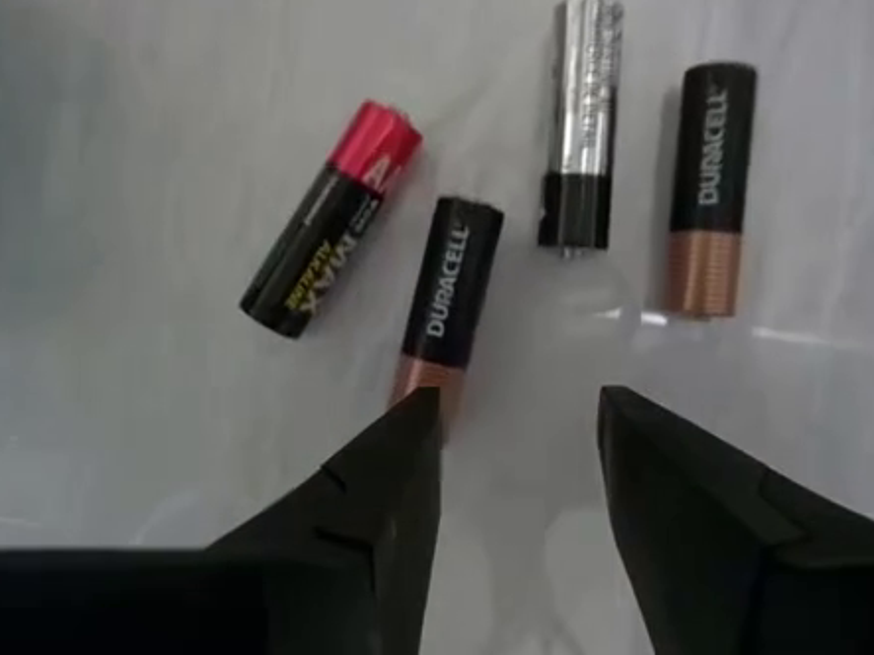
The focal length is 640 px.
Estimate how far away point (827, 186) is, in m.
0.132
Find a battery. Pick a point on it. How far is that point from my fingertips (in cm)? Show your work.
Where the fingertips would meet: at (515, 417), depth ≈ 11.0 cm
Battery: at (379, 143), depth ≈ 12.5 cm
Forward = object depth − fingertip depth = 12.5 − 11.0 = 1.5 cm
Right of the fingertips ≈ -2.5 cm
Down from the fingertips ≈ -5.1 cm
Distance = √(forward² + right² + down²) = √(1.5² + (-2.5)² + (-5.1)²) = 5.9 cm
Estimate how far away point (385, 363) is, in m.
0.137
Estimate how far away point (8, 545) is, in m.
0.141
